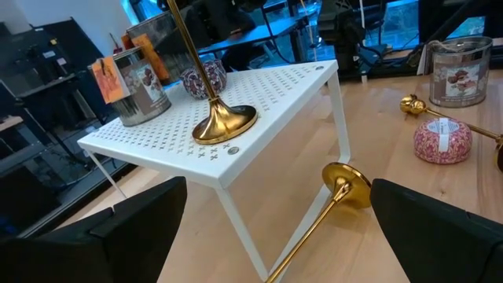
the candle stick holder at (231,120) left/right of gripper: left
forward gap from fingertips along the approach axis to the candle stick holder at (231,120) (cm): 13.4
